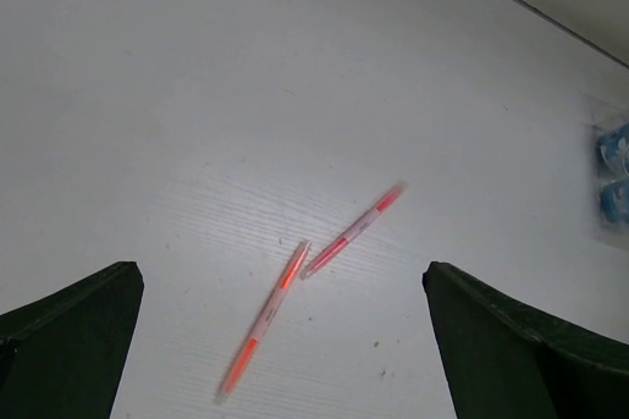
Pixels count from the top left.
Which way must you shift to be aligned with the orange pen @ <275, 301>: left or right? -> left
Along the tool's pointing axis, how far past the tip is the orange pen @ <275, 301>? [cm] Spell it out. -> twelve centimetres
